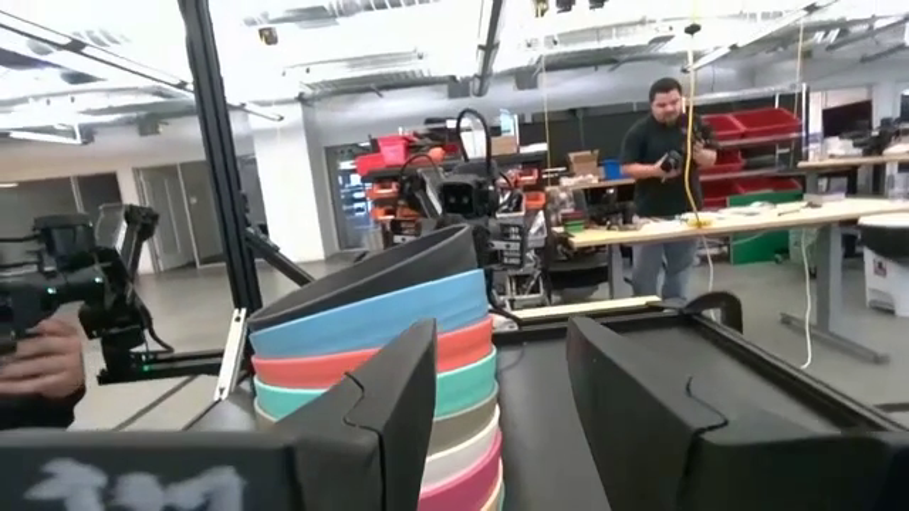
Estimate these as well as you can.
- Left of the end effector or right of it, where's the light blue bowl located at (355, 327)?
= left
- Robot, how far forward along the tool axis is the light blue bowl located at (355, 327) from your fingertips, in millimeters?
= 99
